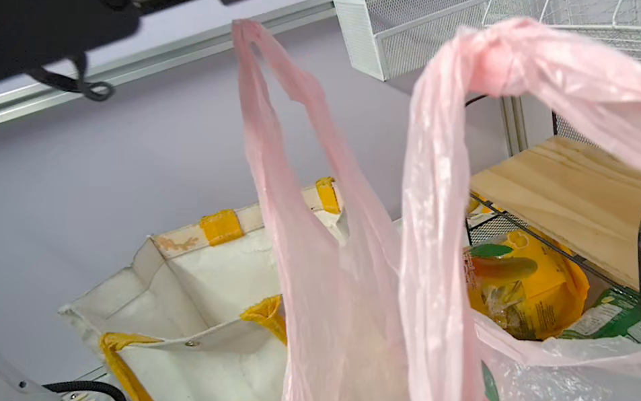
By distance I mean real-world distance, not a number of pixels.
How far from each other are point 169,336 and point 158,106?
1.103ft

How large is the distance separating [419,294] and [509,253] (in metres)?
0.484

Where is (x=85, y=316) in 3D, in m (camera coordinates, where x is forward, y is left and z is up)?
(0.475, 0.202, -0.101)

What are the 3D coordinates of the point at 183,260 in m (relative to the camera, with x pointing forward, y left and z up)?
(0.588, 0.150, -0.068)

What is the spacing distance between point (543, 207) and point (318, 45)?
0.464 m

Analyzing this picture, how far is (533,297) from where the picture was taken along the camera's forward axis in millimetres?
458

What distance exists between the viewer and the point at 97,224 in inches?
30.25

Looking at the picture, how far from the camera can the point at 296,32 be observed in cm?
74.5

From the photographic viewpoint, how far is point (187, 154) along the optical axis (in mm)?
764

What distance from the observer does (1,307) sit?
77.7 centimetres

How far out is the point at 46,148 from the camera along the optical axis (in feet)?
2.389

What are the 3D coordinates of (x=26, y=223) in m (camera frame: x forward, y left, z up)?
(0.750, 0.385, -0.035)

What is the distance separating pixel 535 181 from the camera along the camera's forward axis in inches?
18.70

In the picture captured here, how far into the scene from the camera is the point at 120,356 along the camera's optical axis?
0.435 metres

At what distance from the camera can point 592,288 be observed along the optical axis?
470mm

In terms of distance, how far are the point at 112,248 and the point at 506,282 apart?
590 mm
